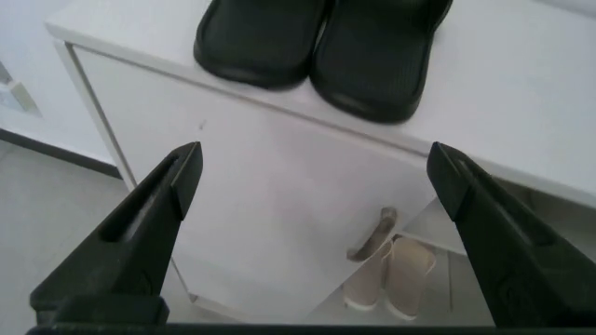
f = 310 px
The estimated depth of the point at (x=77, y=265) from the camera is 66 mm.
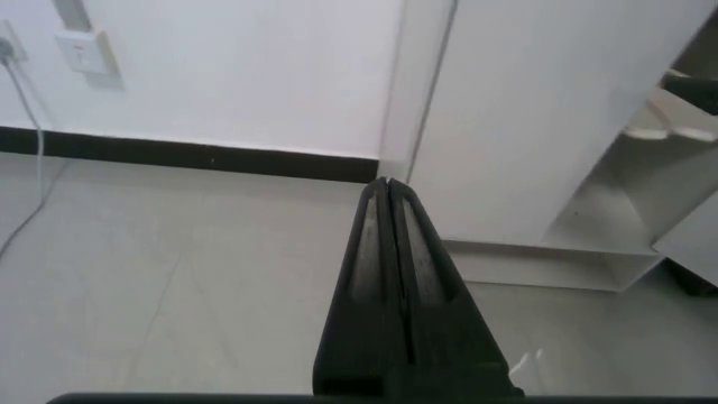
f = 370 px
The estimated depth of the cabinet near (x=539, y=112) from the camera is 374 mm.
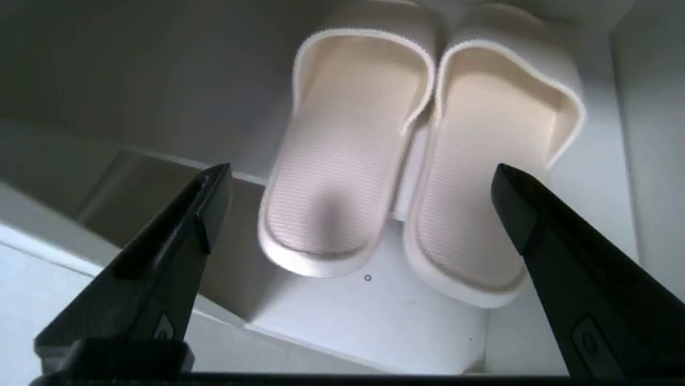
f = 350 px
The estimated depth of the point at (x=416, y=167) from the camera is 205 mm.
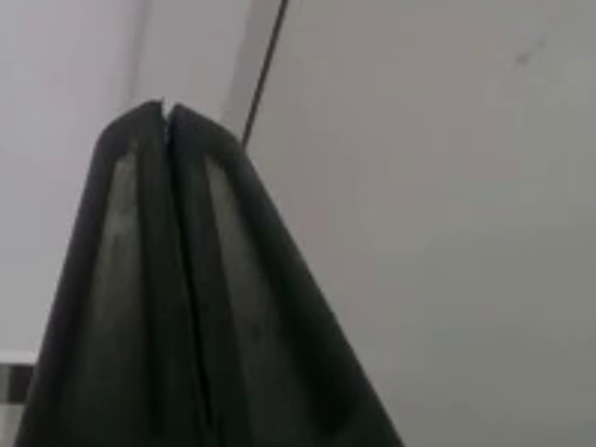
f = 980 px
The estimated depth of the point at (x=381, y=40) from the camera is 262 mm.
